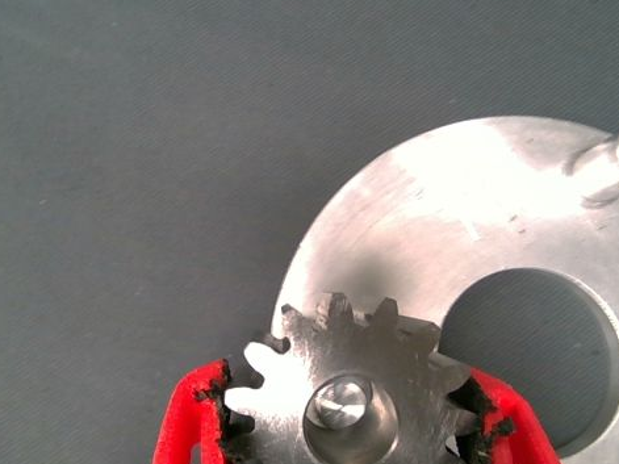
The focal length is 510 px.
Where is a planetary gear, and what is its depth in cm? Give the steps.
Position in the image: (354, 430)
Opposite edges: (261, 461), (467, 367)
Size in the image = sqrt((467 - 261)^2 + (461 - 367)^2) = 226 px
Physical size ≈ 3.6 cm
Distance = focal length * physical size / size in the image = 510 * 3.6 / 226 = 8.1 cm
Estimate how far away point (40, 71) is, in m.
0.146
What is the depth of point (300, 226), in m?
0.140
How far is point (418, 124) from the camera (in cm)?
14.5
